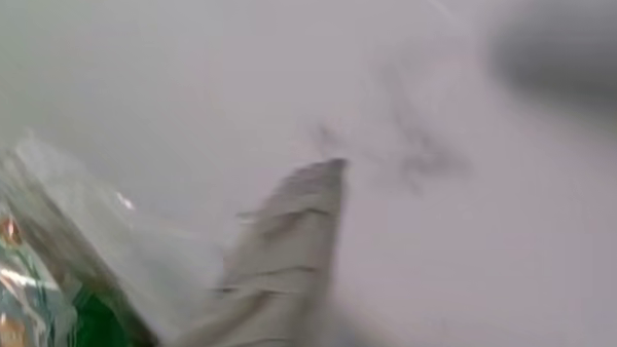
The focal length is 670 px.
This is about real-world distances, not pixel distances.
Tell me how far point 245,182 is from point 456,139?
109 millimetres

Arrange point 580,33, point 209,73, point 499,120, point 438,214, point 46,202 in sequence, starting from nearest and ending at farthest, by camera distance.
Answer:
point 580,33 → point 499,120 → point 438,214 → point 209,73 → point 46,202

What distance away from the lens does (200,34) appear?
8.31 inches

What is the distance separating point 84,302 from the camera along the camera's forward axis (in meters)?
0.492

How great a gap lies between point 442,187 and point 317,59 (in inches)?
1.83

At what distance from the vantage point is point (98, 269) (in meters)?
0.489

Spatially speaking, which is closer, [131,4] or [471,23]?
[471,23]

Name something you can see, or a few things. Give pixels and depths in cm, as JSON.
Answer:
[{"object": "shiny packet", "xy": [39, 322], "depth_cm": 48.7}]

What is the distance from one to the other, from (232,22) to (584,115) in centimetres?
10.4

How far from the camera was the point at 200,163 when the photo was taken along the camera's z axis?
0.877ft

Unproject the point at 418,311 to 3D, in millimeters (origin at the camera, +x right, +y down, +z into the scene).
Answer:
(37, 47, 222)

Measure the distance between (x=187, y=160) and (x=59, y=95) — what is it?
3.48 inches

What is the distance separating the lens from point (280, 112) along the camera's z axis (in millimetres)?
206

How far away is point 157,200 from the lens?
0.325 metres

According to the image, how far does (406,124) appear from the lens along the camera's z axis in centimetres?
16.8

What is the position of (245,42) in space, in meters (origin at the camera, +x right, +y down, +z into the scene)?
(-0.017, -0.037, 0.197)

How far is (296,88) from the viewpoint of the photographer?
19.3 cm

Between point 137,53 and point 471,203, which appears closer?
point 471,203
